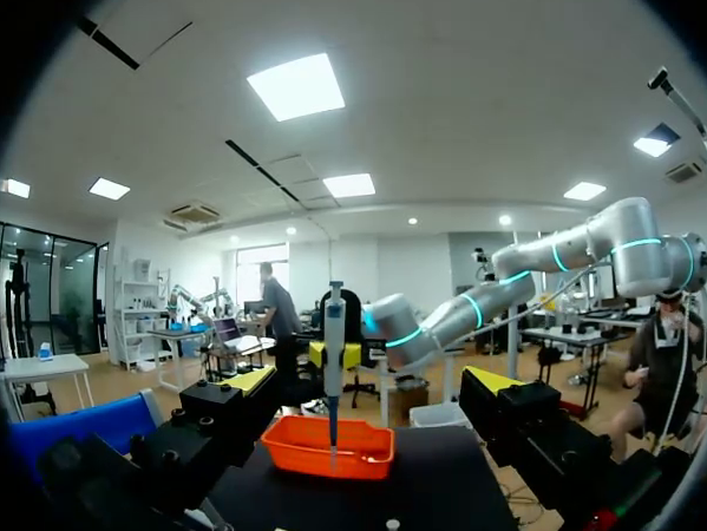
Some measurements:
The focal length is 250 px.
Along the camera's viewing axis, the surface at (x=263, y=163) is 2.49 m out.
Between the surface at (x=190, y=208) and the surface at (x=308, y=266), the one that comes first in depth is the surface at (x=190, y=208).
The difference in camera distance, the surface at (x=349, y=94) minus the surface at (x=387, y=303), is 1.06 m.
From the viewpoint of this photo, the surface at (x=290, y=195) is 3.41 m away.
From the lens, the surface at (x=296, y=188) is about 3.22 m away.
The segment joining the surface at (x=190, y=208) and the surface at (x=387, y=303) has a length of 3.96 m.
